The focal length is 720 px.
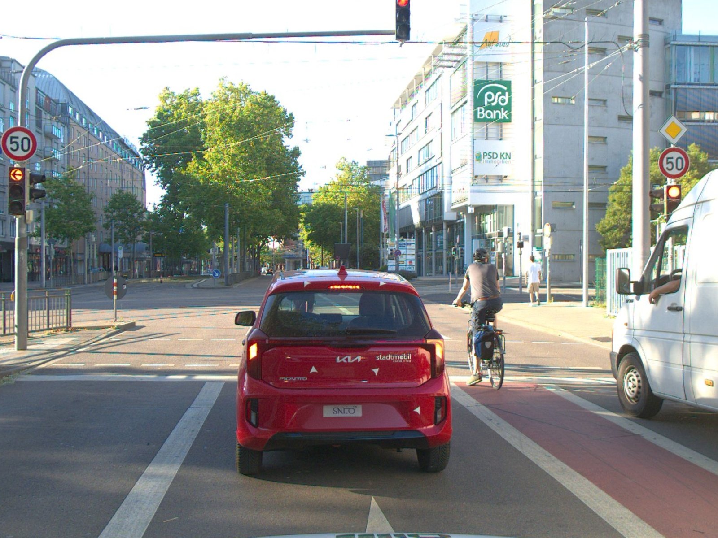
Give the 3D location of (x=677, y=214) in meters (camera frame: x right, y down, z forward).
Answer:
(3.21, -0.52, 7.31)

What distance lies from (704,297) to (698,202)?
0.92m

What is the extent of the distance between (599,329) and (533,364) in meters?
6.64

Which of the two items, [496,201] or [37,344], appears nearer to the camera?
[37,344]

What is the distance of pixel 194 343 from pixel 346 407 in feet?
32.7

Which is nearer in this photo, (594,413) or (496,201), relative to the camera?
(594,413)

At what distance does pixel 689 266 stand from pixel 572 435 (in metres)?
1.87

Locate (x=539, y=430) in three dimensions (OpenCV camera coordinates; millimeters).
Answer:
(1721, 1472, 6935)

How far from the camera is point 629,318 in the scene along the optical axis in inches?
322

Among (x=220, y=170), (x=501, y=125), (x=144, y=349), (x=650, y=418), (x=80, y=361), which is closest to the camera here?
(x=650, y=418)

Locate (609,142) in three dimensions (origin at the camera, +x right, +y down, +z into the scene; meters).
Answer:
(22.03, -10.59, 63.78)

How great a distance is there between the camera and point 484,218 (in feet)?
234

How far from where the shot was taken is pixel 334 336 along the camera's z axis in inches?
203

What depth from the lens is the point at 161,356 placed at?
12335 millimetres

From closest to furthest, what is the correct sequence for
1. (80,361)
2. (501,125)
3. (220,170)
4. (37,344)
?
(80,361)
(37,344)
(220,170)
(501,125)

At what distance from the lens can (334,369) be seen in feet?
16.6

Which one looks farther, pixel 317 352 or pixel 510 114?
pixel 510 114

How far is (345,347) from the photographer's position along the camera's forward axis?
515cm

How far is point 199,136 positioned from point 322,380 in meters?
77.7

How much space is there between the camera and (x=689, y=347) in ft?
22.6

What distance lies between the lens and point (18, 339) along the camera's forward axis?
15.2 meters

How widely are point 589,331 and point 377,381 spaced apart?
13508 mm

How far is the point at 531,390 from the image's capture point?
9.30 metres
